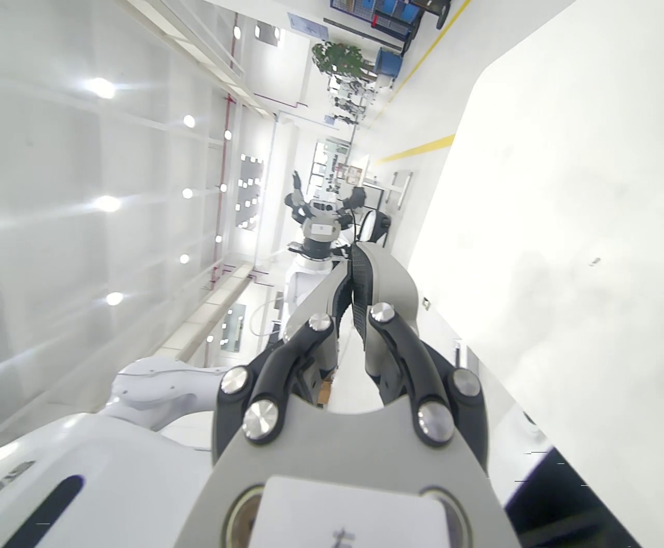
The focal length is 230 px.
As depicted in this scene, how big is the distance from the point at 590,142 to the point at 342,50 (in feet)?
18.877

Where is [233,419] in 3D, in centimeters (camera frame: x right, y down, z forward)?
(-3.3, 4.5, 6.4)

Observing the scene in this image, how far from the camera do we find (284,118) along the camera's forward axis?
6863 mm

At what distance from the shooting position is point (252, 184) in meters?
7.195

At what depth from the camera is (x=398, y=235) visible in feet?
9.178

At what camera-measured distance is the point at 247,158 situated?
707.6 centimetres

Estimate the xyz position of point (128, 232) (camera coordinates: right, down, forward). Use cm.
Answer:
(-435.2, -45.6, 450.3)

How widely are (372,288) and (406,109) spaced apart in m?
4.154

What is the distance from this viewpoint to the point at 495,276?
40.4 cm

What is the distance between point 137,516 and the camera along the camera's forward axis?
26.0 cm

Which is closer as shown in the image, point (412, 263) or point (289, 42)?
point (412, 263)

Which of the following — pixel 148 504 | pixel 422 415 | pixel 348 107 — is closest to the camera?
pixel 422 415

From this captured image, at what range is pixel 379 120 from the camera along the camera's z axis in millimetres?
5083

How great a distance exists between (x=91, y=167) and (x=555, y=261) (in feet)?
19.235

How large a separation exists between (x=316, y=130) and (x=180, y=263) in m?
5.285

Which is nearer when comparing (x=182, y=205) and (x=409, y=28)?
(x=409, y=28)

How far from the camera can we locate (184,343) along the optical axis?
18.901ft

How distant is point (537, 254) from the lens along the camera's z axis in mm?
338

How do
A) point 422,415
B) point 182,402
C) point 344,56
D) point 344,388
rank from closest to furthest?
point 422,415, point 182,402, point 344,388, point 344,56

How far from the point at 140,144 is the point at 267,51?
13.763 ft

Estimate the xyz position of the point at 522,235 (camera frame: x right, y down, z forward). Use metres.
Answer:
(0.273, -0.033, 0.369)

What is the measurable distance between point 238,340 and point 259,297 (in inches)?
52.41

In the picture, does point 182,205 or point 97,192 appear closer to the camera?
point 97,192
